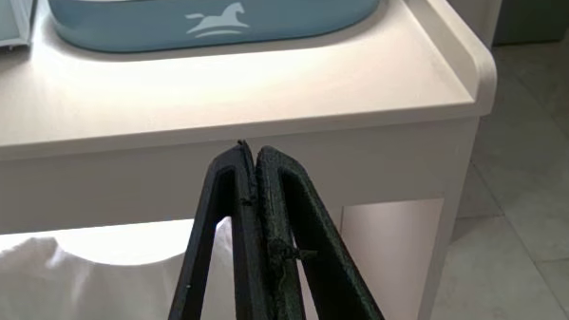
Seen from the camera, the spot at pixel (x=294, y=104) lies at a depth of 0.50 meters.
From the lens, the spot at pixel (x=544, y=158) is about 1.81 meters away.
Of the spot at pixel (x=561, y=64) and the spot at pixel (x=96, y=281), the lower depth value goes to the spot at pixel (x=96, y=281).
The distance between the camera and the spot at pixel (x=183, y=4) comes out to 0.55 meters.
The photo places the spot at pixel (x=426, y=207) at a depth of 0.62 meters.
